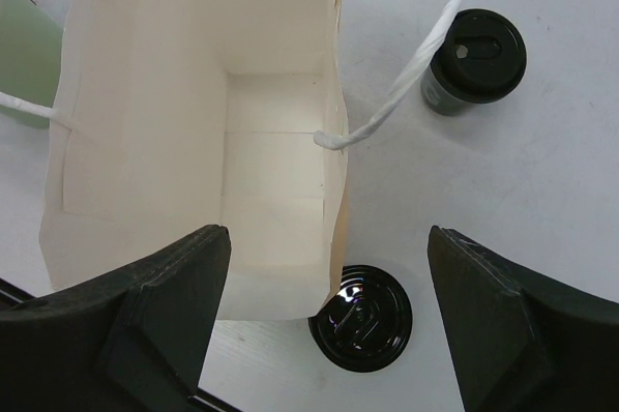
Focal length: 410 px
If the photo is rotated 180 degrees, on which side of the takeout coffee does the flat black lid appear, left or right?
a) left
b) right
b
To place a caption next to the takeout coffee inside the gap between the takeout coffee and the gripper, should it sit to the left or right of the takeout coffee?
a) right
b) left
b
